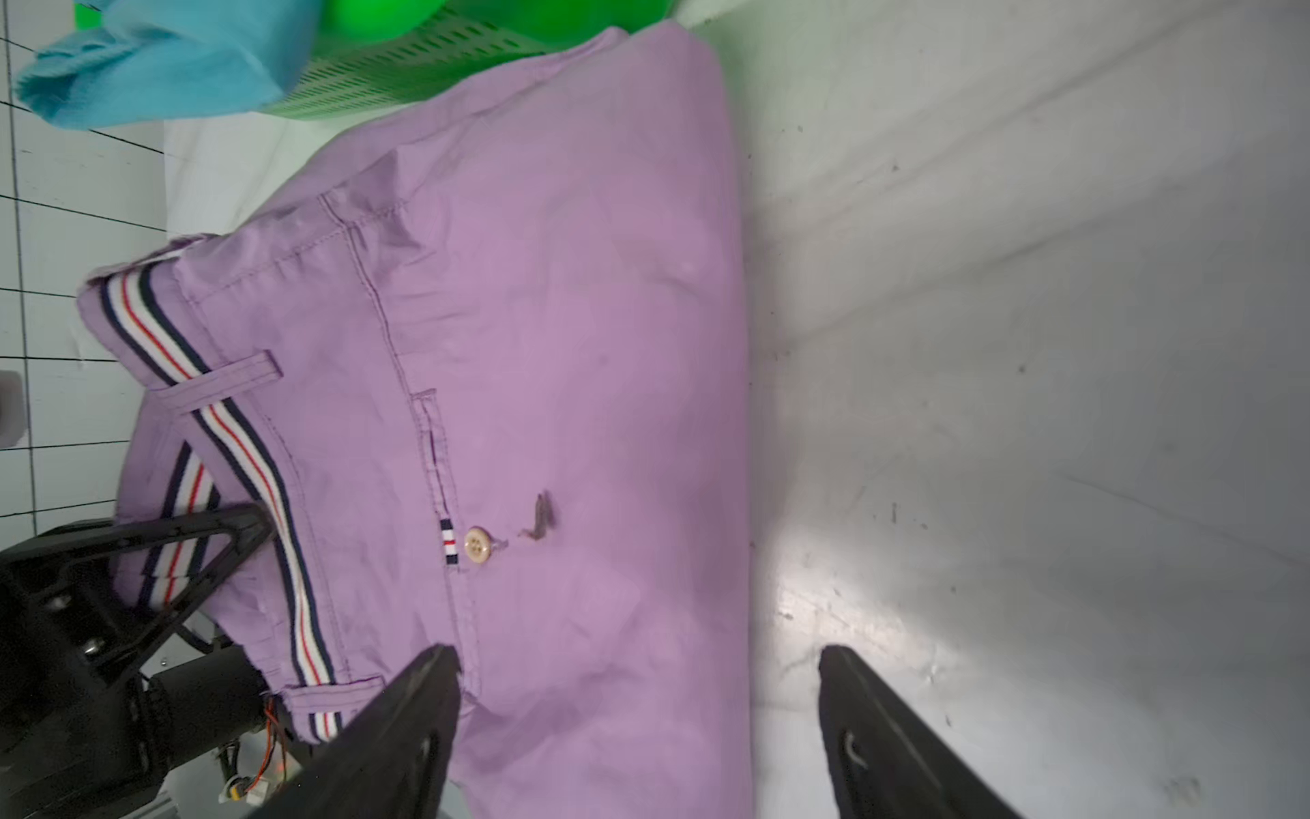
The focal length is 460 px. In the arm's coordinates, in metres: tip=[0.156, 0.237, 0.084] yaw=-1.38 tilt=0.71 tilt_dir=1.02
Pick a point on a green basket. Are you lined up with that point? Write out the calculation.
Green basket: pixel (475, 35)
Where the gripper would land, going straight down: (745, 580)
Error right in the image ≈ -0.073 m
Error up in the image ≈ 0.160 m
Image right, in the arm's axes = (cos(yaw), sin(yaw)) = (cos(-1.38), sin(-1.38)) = (0.190, -0.982)
Image up, in the arm's axes = (-sin(yaw), cos(yaw)) = (0.982, 0.190)
Move = error right × image right + error up × image up = -0.073 × (0.190, -0.982) + 0.160 × (0.982, 0.190) = (0.143, 0.102) m
Target = tip + move = (0.156, 0.237) + (0.143, 0.102) = (0.299, 0.339) m
Length of the move = √(0.143² + 0.102²) = 0.176 m
Lined up (within 0.02 m)? 0.176 ≥ 0.02, so no
